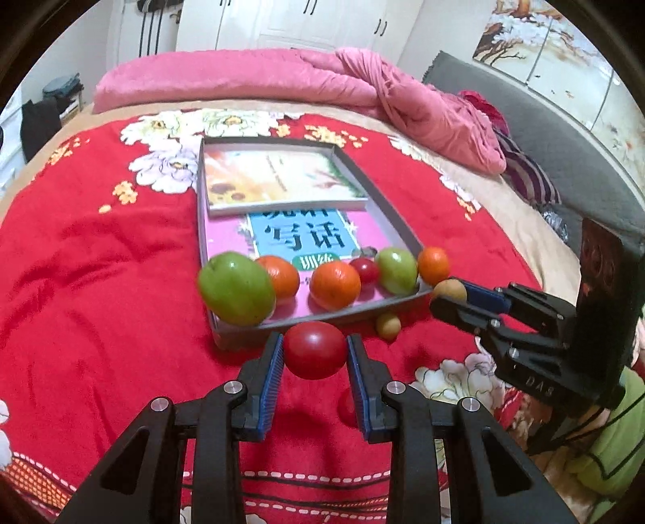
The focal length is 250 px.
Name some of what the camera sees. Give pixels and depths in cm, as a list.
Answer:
- red tomato [315, 350]: 10.6 cm
- small tomato [365, 269]: 22.0 cm
- orange [433, 265]: 21.4 cm
- rolled pink quilt [282, 85]: 54.6 cm
- green fruit [237, 288]: 13.5 cm
- grey tray [355, 312]: 18.5 cm

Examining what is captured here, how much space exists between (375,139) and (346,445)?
1.815ft

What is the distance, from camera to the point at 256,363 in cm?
9.2

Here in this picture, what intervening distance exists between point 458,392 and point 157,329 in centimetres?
27.5

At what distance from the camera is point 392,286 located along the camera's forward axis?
230 millimetres

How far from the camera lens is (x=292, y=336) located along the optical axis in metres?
0.111

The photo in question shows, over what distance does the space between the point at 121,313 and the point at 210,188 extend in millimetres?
167

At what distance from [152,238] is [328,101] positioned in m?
0.702

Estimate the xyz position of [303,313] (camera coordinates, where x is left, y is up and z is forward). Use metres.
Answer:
(0.011, -0.031, 0.203)

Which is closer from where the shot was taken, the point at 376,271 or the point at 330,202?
the point at 376,271

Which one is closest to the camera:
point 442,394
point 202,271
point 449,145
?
point 202,271

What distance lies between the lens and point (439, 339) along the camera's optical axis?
9.01 inches

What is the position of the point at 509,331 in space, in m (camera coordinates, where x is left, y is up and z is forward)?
(-0.120, -0.035, 0.118)

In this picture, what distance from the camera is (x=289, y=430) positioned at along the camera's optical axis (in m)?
0.148

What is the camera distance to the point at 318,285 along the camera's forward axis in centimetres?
19.4

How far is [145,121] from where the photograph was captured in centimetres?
31.3

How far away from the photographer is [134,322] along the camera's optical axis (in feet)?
0.509

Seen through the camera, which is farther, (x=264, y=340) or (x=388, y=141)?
(x=388, y=141)
